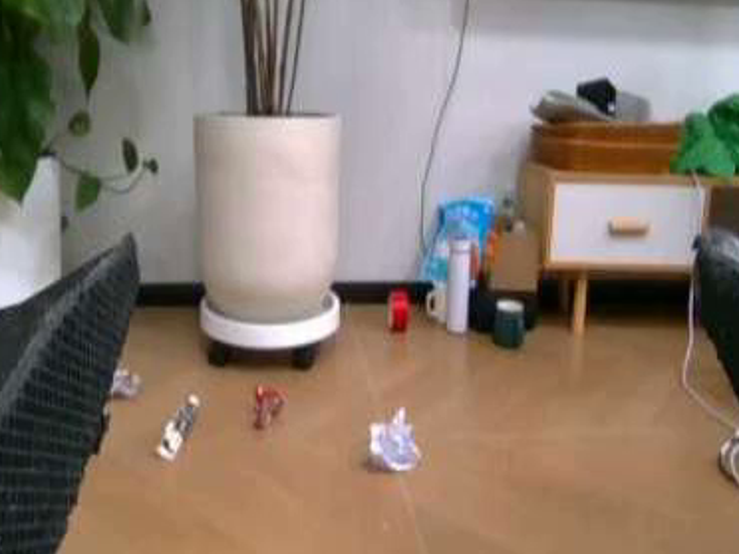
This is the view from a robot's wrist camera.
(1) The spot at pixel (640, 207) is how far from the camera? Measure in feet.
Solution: I'd estimate 6.4ft.
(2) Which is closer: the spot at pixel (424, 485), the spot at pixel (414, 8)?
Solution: The spot at pixel (424, 485) is nearer the lens.
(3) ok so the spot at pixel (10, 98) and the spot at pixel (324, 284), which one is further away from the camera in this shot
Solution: The spot at pixel (324, 284) is farther.
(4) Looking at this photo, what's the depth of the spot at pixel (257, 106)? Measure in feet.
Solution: The camera is 5.8ft from the spot at pixel (257, 106).
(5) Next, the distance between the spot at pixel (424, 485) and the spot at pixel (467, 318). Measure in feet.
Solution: 2.7ft
